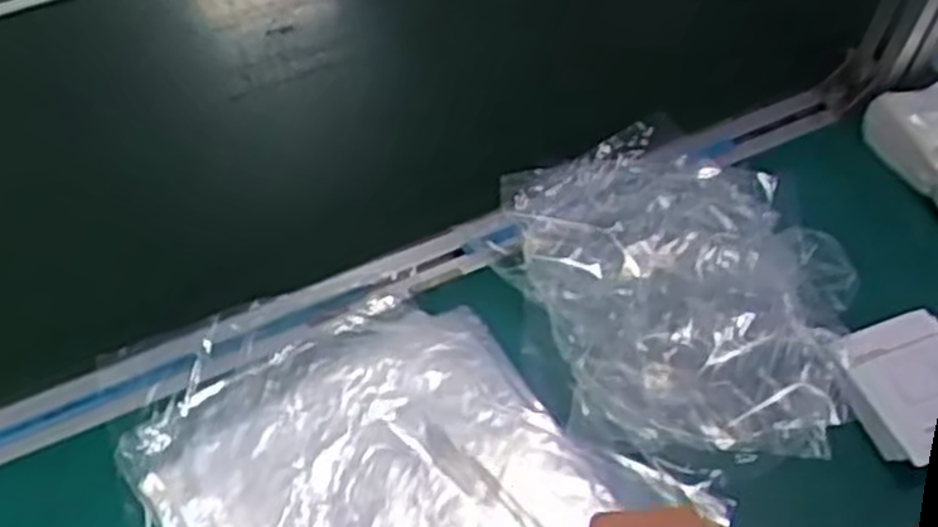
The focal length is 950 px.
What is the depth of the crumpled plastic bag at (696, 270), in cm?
66.5
